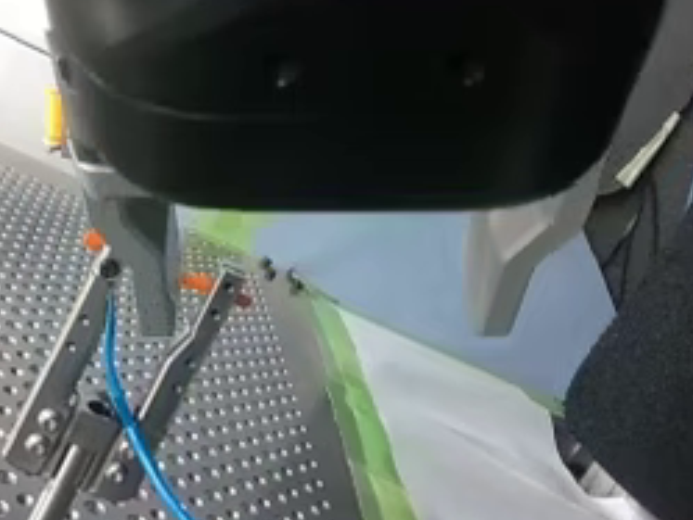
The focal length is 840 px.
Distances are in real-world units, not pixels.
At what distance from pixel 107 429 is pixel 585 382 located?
0.806 meters

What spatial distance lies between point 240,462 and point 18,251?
0.230 metres

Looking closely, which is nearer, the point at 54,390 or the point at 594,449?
the point at 54,390

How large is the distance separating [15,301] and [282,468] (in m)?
0.190

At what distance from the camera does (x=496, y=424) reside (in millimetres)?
803

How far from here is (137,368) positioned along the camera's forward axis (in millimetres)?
497

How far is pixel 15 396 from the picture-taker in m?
0.403

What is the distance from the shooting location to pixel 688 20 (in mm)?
1266

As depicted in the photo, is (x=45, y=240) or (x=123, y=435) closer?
(x=123, y=435)

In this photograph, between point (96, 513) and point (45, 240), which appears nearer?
point (96, 513)

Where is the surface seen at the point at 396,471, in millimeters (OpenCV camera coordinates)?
(33, 139, 559)

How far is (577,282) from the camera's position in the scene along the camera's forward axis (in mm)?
1252

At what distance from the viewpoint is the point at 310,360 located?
667 millimetres

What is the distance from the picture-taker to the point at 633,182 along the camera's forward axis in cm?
134.9

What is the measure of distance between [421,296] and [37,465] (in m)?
0.891

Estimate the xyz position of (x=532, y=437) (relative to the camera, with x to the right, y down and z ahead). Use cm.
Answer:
(18.1, 17.5, 85.0)

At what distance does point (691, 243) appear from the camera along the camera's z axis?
2.895ft

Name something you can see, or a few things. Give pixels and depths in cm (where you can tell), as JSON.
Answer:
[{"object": "metal clip", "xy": [79, 404], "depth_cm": 18.7}, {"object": "blue cable", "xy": [134, 424]}]
